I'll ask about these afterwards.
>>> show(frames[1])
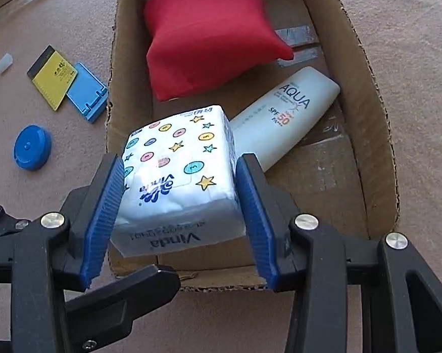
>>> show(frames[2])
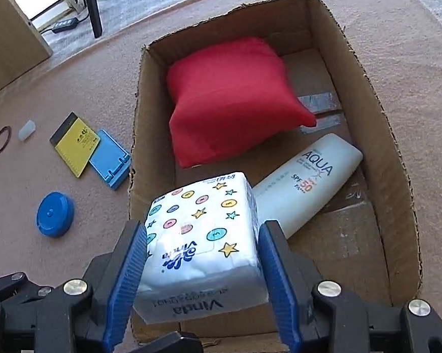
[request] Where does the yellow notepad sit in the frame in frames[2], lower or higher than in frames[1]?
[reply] lower
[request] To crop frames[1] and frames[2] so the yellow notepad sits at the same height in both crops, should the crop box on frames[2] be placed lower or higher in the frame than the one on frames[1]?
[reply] lower
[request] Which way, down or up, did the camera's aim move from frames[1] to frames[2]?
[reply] up
